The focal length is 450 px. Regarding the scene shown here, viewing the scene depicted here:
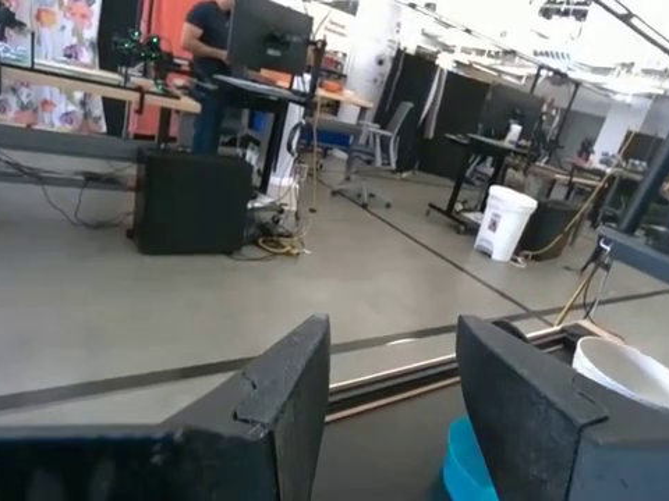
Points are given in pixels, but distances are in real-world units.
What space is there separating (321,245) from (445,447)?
10.348 ft

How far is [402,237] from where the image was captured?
4.288m

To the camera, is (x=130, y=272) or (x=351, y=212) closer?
(x=130, y=272)

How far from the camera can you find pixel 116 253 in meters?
2.658

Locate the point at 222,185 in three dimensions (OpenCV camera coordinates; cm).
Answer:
(-67.4, -39.1, 276.2)

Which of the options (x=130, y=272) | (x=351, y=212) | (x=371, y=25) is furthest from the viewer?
(x=371, y=25)

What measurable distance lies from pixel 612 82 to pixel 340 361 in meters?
5.163

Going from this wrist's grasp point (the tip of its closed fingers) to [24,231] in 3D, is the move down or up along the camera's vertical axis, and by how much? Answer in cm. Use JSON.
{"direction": "up", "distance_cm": 12.8}

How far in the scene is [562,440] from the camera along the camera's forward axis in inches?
2.37

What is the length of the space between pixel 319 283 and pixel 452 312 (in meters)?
0.917

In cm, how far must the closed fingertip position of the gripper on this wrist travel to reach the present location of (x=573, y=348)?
79.1

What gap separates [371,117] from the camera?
5423 mm

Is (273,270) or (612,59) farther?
(612,59)

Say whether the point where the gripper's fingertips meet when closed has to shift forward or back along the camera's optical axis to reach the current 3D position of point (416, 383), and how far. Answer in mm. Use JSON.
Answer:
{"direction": "forward", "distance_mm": 450}

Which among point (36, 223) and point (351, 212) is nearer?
point (36, 223)

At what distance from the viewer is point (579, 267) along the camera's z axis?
469.8 cm

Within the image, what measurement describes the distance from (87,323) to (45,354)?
258mm

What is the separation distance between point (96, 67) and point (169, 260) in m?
1.271

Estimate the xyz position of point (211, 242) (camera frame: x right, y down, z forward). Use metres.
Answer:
(-0.779, -0.048, 2.902)

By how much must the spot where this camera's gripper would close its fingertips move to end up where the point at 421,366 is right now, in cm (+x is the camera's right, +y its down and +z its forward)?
(9.8, 13.1, 47.1)

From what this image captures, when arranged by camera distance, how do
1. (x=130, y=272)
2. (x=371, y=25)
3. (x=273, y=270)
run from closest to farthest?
1. (x=130, y=272)
2. (x=273, y=270)
3. (x=371, y=25)

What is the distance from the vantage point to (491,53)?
580.0cm

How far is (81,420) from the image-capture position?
4.890ft

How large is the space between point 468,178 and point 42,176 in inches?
175.04

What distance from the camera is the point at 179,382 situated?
5.822 ft

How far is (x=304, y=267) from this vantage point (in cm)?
312.8

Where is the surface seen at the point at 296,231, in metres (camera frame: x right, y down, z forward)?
(-0.313, -0.155, 3.767)
